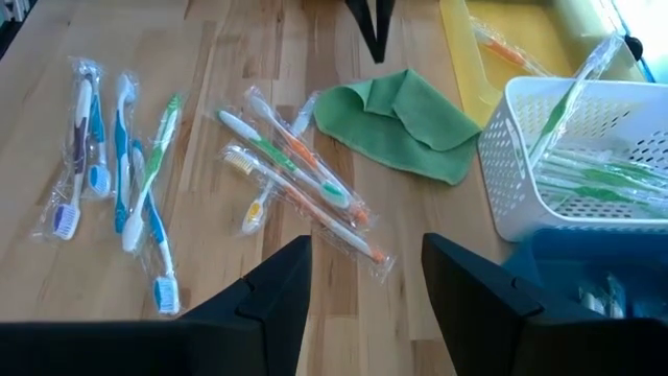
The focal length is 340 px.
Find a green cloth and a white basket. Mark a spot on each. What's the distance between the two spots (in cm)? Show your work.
Green cloth: pixel (388, 115), depth ≈ 38.8 cm
White basket: pixel (618, 123), depth ≈ 37.2 cm
Gap in the image plane ≈ 25.4 cm
Depth gap = 38.8 - 37.2 = 1.6 cm
Total distance = √(gap in the image plane² + depth gap²) = √(25.4² + 1.6²) = 25.5 cm
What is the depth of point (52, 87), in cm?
37.1
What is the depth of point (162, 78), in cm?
39.0
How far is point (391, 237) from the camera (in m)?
0.33
